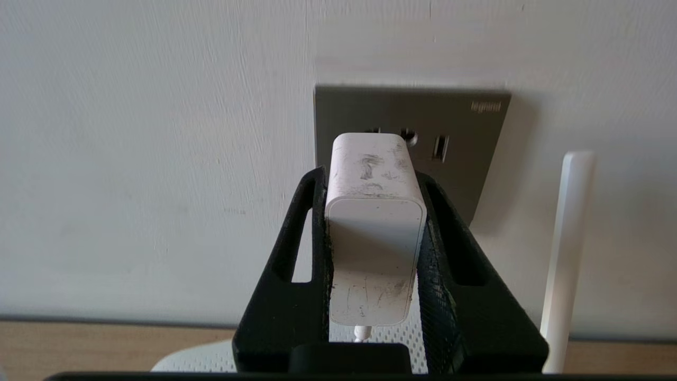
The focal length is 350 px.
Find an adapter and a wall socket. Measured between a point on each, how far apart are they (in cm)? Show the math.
Adapter: pixel (373, 221), depth: about 9.8 cm
Wall socket: pixel (455, 133), depth: about 16.3 cm
Difference across the image: about 5.8 cm
Depth difference = 16.3 - 9.8 = 6.5 cm
Distance = sqrt(difference across the image^2 + depth difference^2) = sqrt(5.8^2 + 6.5^2) = 8.7 cm
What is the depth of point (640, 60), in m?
0.149
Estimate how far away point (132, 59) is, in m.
0.160
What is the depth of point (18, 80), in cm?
17.3
